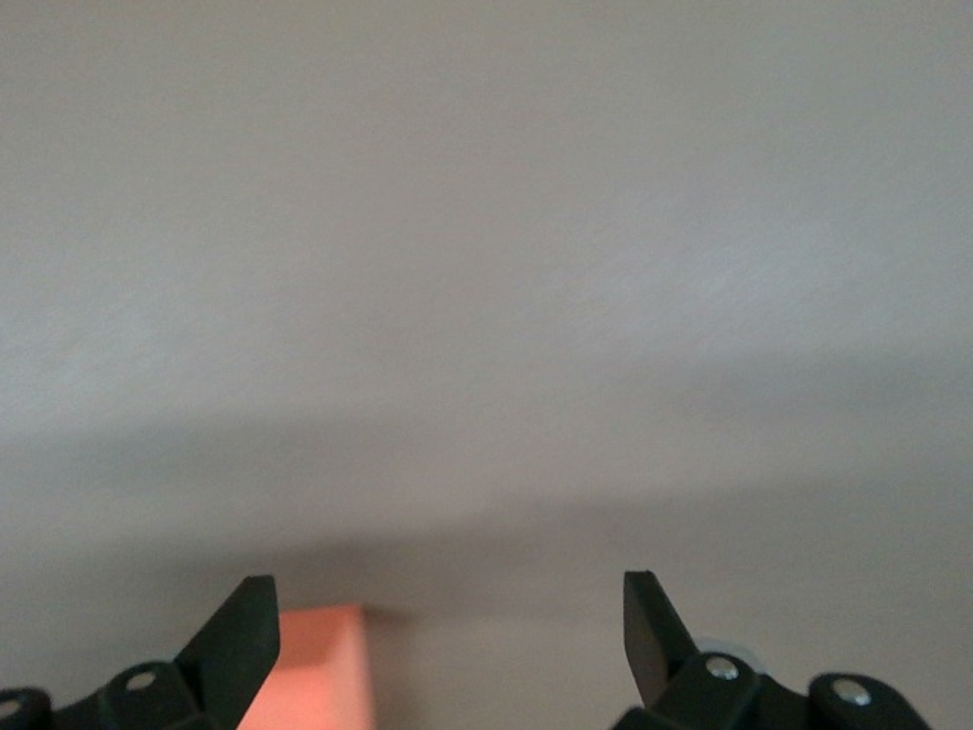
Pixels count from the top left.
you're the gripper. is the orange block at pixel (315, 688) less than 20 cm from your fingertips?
Yes
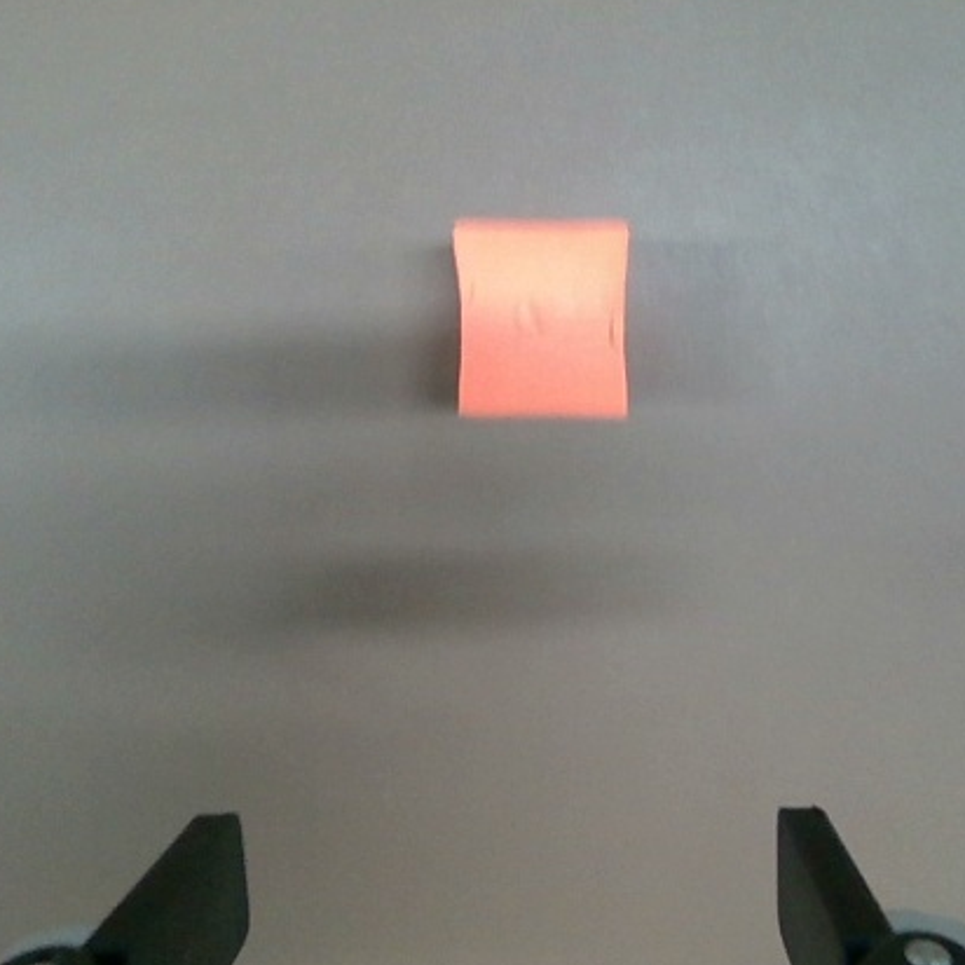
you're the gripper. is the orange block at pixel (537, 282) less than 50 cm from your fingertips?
Yes
